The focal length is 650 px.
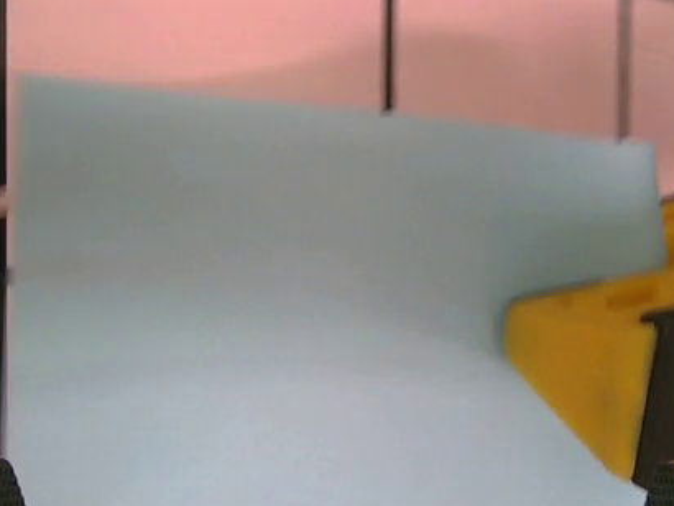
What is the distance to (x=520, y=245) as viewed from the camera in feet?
0.541

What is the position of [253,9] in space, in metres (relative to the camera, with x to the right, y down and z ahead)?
(-0.021, -0.062, 0.164)

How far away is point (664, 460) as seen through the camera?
0.126 m

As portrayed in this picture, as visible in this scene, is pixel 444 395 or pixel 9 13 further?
pixel 444 395

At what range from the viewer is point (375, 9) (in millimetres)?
182

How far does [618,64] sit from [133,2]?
0.551ft

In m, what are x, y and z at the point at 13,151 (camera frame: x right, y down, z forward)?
(-0.070, -0.022, 0.138)

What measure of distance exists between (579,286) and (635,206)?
0.074 ft

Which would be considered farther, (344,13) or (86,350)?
(344,13)

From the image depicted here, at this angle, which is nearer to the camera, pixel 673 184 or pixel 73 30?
pixel 73 30

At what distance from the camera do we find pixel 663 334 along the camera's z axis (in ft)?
0.388

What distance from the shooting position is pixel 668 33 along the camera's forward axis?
0.799ft

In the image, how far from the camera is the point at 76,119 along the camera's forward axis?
0.144 m

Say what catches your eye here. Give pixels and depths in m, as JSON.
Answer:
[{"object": "sheet", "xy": [296, 400], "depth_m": 0.171}]

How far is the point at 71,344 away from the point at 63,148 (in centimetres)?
4.4

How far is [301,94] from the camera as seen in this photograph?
6.74 inches

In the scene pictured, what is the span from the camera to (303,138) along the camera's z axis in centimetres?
17.2

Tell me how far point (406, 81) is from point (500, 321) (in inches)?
2.87
